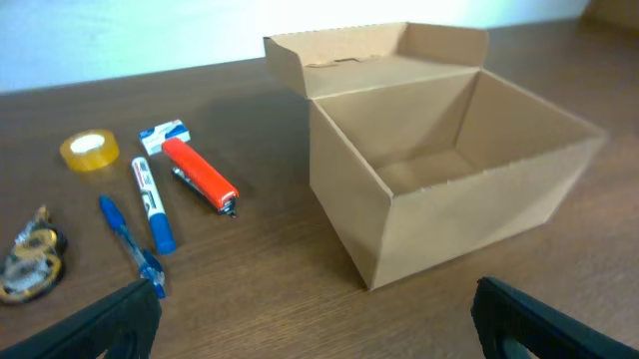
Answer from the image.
**Calculate the distance from the point at <238, 295> to the point at <574, 29>. Use centimeters. A rough figure will do. Don't use digits.**
ninety-four centimetres

**Tell me how far into the scene the point at <574, 29> sits, measured from the camera. Use centimeters. A rough figure will do. Don't use digits.**
seventy-five centimetres

**what is distance between the point at <410, 224> and the point at <586, 199>
Use centimeters. A rough figure will do. Don't use digits.**
twenty-five centimetres

**what depth is the point at <478, 86> at
Use centimeters. A rough figure will do. Don't use digits.**
thirty-four centimetres

**Need the camera-distance difference: the point at <586, 199> minus the point at <389, 282>. Use centimeters. A rough figure will do. Don't use digits.**
seven centimetres

**How much distance separates the camera from the point at <410, 224>? Use centimeters. A rough figure will do. Don't use digits.**
twenty-one centimetres

